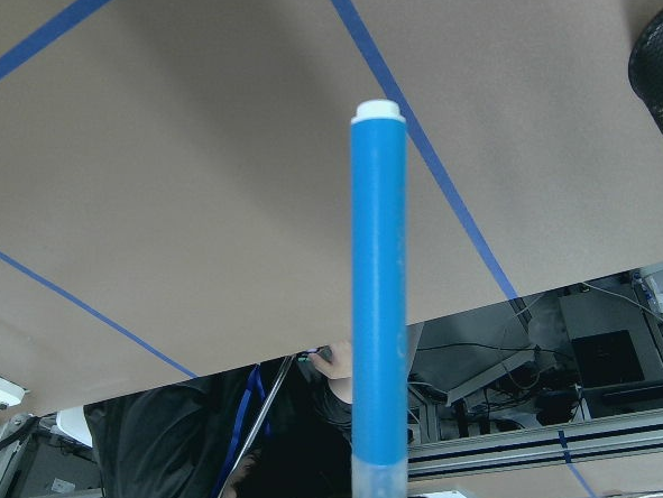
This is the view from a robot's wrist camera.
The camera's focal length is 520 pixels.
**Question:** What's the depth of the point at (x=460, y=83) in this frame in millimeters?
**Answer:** 330

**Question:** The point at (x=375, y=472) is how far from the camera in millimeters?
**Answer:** 118

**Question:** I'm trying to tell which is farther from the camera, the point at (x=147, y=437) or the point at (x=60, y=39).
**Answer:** point at (x=147, y=437)

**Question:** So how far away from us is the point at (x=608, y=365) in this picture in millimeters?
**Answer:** 1388

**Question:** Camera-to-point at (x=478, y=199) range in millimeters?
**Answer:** 408

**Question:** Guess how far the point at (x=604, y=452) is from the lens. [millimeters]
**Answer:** 922

